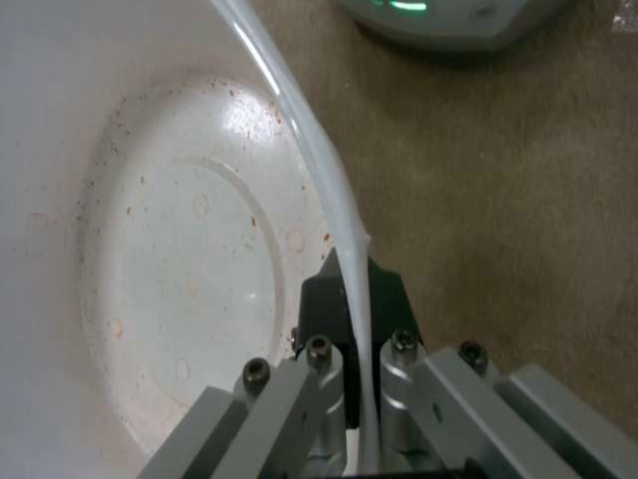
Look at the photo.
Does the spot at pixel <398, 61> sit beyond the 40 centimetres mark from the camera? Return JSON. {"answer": true}
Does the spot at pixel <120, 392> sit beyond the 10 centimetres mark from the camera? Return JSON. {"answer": true}
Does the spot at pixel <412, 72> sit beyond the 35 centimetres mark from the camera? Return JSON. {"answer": true}
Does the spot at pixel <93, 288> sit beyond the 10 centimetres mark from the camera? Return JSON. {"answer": true}
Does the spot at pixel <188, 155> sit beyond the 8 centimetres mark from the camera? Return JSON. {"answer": true}
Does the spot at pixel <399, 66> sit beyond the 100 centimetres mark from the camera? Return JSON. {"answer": false}
